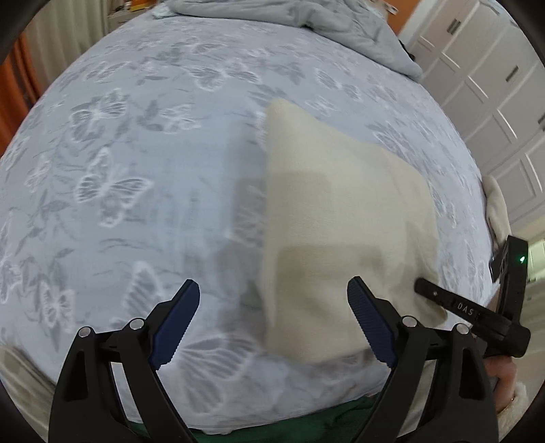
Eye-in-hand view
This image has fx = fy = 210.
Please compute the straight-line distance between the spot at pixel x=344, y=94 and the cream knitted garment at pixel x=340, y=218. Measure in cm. About 39.8 cm.
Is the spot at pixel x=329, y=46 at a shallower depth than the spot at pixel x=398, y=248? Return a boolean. False
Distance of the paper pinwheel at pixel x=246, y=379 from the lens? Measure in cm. I can't see the paper pinwheel here.
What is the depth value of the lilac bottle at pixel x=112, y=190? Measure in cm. The camera can't see the lilac bottle from here.
